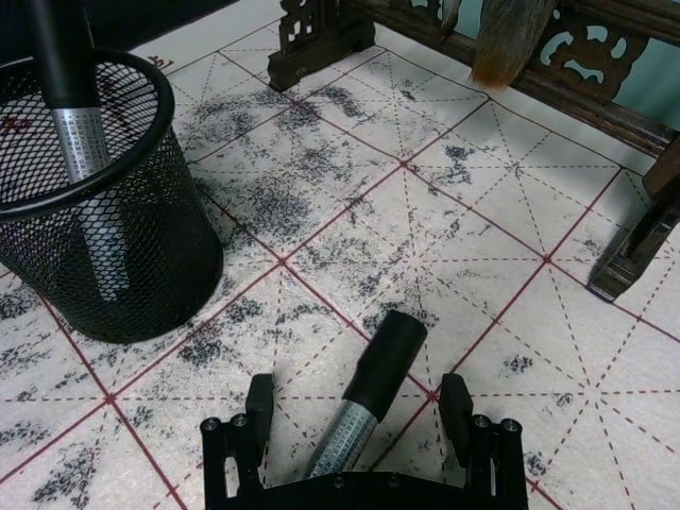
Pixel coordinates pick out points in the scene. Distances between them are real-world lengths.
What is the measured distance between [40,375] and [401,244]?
182 mm

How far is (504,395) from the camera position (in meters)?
0.180

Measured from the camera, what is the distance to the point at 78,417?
0.176 meters

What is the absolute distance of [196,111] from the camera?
0.972ft

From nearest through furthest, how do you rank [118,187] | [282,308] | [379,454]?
[118,187]
[379,454]
[282,308]

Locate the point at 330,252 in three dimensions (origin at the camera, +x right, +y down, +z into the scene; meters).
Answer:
(-0.003, -0.001, 0.224)

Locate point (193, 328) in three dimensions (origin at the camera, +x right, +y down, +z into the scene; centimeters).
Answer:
(-6.8, 3.5, 19.9)

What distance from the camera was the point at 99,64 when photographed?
0.168 meters

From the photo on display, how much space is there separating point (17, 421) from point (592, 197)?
31.3 centimetres

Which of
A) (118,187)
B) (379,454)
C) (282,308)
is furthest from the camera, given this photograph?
(282,308)

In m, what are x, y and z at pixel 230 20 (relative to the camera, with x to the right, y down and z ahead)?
(-0.094, -0.206, 0.366)

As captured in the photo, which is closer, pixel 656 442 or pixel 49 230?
pixel 49 230

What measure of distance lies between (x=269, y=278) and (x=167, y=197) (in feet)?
0.237

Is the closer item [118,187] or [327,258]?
[118,187]

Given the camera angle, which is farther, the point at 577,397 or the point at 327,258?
the point at 327,258

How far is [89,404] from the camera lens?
179mm

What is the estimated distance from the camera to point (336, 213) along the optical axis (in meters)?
0.240

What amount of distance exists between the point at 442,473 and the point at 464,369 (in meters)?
0.045

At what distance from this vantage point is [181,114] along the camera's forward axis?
0.294 meters

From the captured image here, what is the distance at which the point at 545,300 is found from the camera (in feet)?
0.679

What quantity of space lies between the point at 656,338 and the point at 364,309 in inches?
5.40

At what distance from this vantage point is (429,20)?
0.242 meters

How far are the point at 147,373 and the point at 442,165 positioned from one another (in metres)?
0.202
